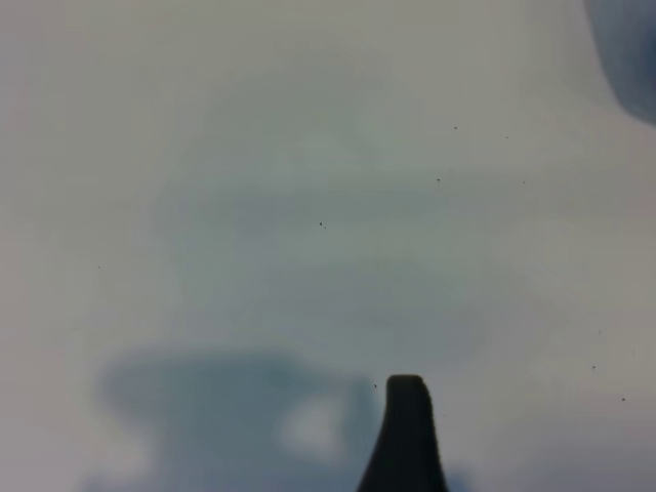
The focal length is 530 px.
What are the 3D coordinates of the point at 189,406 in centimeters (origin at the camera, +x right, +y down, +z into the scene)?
(-5.7, 6.8, 20.7)

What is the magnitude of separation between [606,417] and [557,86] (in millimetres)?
165

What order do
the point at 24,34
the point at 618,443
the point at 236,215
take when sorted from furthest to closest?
the point at 24,34
the point at 236,215
the point at 618,443

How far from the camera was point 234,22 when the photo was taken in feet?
1.029

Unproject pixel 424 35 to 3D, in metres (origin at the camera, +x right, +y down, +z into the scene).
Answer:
(0.051, -0.111, 0.300)

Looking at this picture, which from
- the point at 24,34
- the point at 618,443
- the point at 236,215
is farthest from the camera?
the point at 24,34

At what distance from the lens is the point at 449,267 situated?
230 mm

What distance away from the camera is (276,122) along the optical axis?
274mm

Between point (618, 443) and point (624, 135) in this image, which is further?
point (624, 135)

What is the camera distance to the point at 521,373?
207mm

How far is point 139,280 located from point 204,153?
7.2cm

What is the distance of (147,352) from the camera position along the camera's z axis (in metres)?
0.218

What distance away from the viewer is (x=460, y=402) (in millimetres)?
204

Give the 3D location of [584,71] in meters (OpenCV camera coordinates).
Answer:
(0.132, -0.085, 0.281)

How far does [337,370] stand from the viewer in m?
0.211

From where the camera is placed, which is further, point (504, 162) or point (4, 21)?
point (4, 21)

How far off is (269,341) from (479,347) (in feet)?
0.279

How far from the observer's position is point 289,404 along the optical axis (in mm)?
206

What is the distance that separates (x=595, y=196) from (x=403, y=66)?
0.119 metres

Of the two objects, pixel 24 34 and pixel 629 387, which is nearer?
pixel 629 387

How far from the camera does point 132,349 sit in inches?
8.63

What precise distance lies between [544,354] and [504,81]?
146mm

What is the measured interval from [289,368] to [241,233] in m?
0.067
